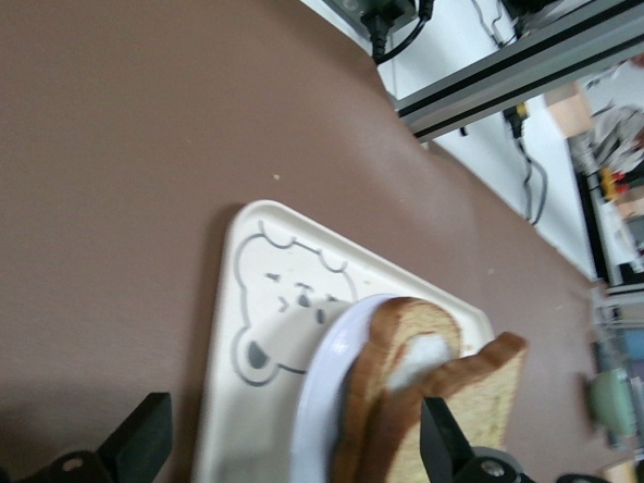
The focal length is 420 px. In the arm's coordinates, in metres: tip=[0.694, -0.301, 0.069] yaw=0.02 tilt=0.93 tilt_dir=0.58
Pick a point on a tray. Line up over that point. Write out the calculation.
Tray: pixel (234, 429)
Where the gripper would land: (194, 418)
Gap right in the image: about 0.023 m
Gap up in the image: about -0.005 m
Image right, in the arm's axes = (cos(yaw), sin(yaw)) = (cos(0.02), sin(0.02)) = (1.000, 0.020)
Image up, in the arm's axes = (-sin(yaw), cos(yaw)) = (-0.020, 1.000)
Move = gap right * image right + gap up * image up = 0.023 * (1.000, 0.020) + (-0.005) * (-0.020, 1.000) = (0.023, -0.005) m
New position = tip + move = (0.694, -0.301) + (0.023, -0.005) = (0.717, -0.306) m
Length of the move = sqrt(0.023^2 + (-0.005)^2) = 0.024 m
Lined up before the move (within 0.02 m)? 0.024 >= 0.02, so no
